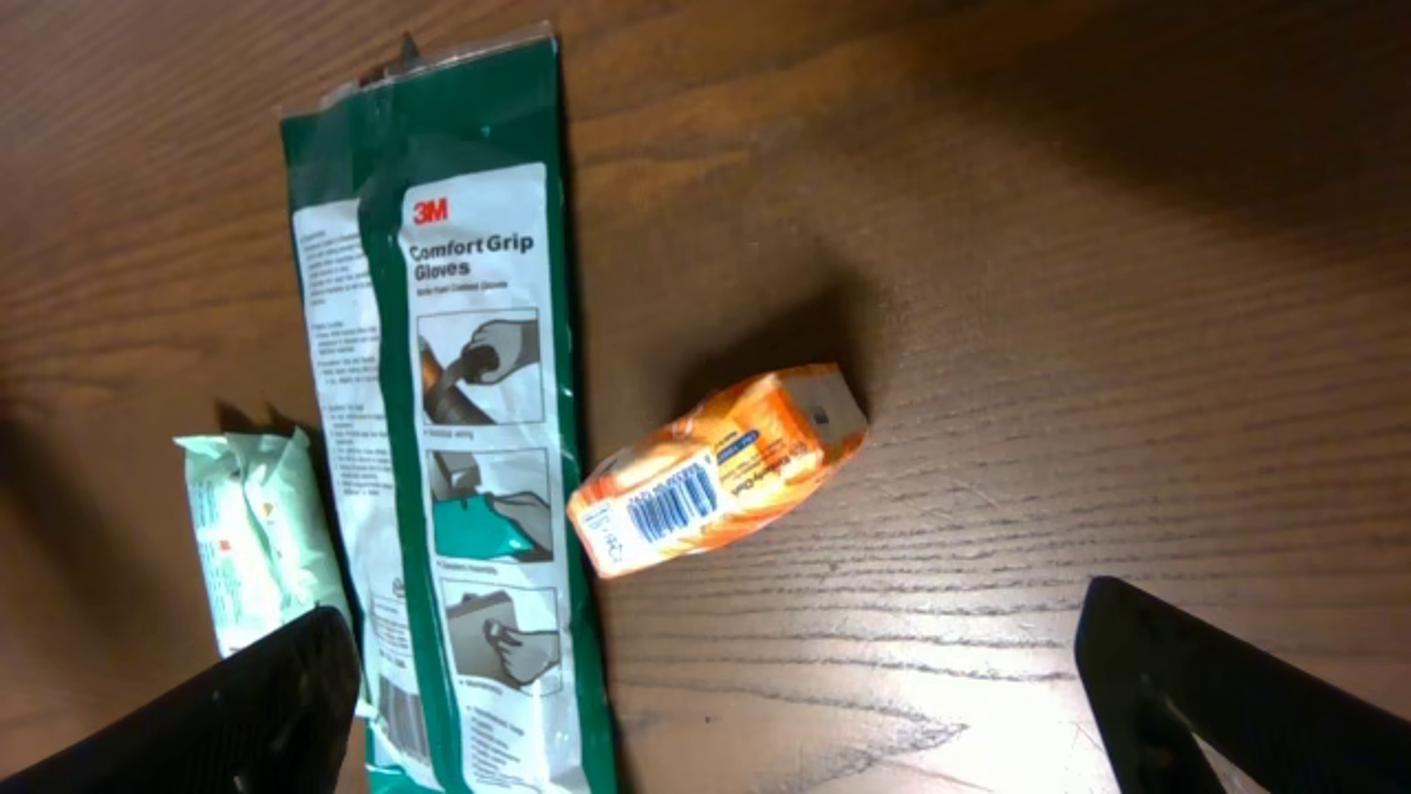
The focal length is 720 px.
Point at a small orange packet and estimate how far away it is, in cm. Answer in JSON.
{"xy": [693, 488], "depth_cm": 17.7}
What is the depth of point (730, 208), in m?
0.218
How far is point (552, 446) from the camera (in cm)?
24.0
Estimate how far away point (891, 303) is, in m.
0.202
